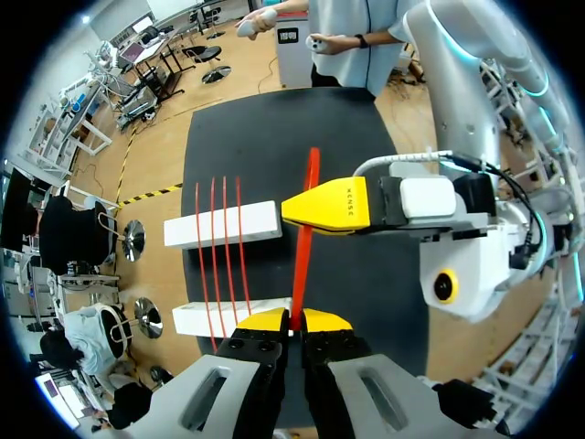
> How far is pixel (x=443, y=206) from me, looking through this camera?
The camera is 3.1 inches from pixel (x=443, y=206).
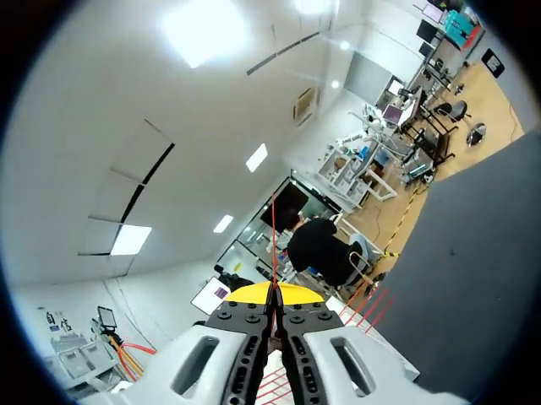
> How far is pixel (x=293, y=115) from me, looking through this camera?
The camera is 146.3 inches from pixel (x=293, y=115).
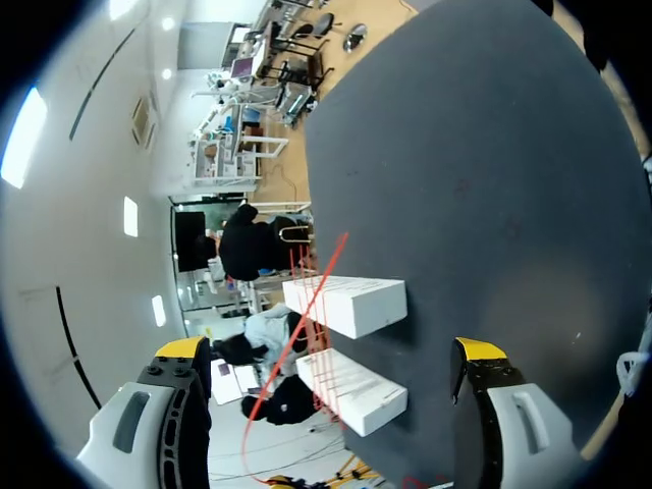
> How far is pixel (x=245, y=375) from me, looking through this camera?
The camera is 84.5 inches from pixel (x=245, y=375).
